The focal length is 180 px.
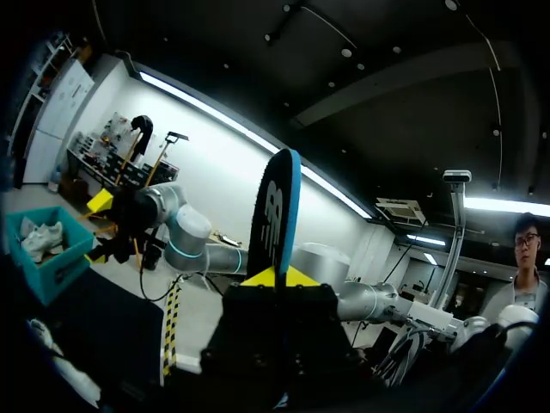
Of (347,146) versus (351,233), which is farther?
(351,233)

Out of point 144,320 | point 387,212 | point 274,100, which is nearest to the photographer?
point 144,320

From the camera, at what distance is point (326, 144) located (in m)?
3.44

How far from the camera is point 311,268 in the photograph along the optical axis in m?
0.33

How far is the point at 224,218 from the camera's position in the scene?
309.3 cm

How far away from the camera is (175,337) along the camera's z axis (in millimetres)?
1086

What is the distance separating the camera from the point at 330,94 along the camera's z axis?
1951 mm

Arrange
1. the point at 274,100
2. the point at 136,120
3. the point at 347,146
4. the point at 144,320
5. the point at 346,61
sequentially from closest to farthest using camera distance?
1. the point at 144,320
2. the point at 346,61
3. the point at 136,120
4. the point at 274,100
5. the point at 347,146

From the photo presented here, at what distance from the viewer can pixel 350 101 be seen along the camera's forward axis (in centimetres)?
187.7

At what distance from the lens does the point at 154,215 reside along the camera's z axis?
0.32 m

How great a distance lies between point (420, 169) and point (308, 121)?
7.347ft

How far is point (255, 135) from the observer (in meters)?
2.88

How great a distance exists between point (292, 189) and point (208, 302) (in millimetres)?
2523

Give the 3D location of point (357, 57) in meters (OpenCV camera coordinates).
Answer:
(0.916, -1.682, 1.429)

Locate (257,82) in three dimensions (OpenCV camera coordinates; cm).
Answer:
(-36.4, -207.7, 260.6)

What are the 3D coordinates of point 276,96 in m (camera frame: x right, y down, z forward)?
(-0.040, -1.870, 2.808)

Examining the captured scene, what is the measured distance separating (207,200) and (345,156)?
285.7 centimetres

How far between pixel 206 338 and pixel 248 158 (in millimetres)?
2898

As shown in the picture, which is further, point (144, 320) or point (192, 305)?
point (192, 305)

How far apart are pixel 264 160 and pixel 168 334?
3.12 meters

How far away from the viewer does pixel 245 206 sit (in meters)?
3.24

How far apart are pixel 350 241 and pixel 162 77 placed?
5.59 metres

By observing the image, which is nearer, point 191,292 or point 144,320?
point 144,320
